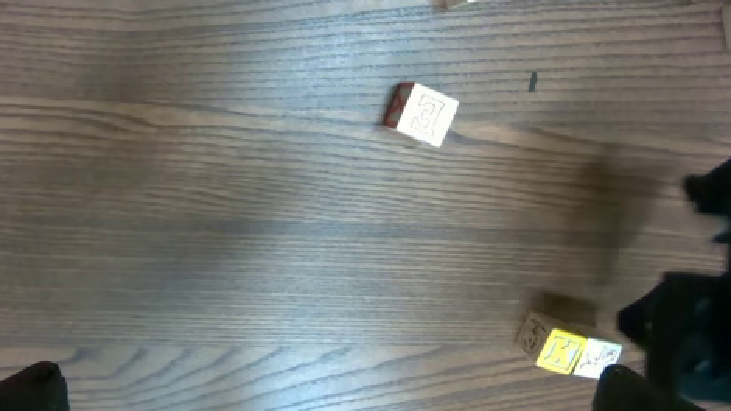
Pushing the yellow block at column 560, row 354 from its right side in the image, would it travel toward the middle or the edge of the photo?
the middle
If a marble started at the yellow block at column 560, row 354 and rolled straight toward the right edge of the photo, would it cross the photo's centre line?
no
